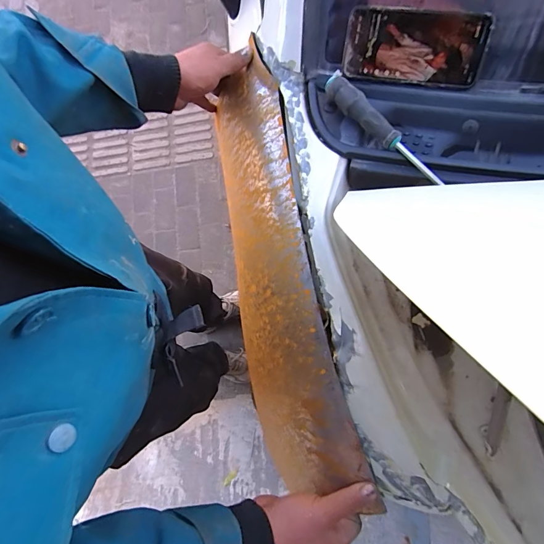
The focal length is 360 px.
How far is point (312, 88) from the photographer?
0.49m

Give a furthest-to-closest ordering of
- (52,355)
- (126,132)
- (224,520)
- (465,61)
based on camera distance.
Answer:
1. (126,132)
2. (465,61)
3. (224,520)
4. (52,355)

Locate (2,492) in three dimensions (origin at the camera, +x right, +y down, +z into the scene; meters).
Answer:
(-0.131, 0.107, 0.175)

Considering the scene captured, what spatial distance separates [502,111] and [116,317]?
0.48m

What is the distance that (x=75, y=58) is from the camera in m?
0.40

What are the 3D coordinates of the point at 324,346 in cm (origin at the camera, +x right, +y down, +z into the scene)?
(6.1, 8.8, 42.5)

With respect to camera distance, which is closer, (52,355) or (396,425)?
(52,355)

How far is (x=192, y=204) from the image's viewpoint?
154.9cm

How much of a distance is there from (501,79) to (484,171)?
113mm

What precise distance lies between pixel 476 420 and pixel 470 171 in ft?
1.00

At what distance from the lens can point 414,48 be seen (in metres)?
0.43

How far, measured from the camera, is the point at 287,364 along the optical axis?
46.9cm

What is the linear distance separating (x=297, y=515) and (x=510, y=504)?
278 mm

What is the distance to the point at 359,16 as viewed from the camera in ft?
1.42

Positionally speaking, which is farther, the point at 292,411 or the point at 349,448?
the point at 292,411

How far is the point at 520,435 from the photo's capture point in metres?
0.44

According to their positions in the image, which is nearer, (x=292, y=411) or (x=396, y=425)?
(x=396, y=425)

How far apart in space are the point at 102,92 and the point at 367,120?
0.32 metres

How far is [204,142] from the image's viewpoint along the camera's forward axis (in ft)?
5.32

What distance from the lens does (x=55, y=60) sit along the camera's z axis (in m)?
0.39

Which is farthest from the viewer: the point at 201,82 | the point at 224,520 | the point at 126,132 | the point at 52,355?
the point at 126,132

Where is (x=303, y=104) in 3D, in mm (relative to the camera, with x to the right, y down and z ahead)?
(42, -227, 488)

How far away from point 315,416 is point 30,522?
318 mm
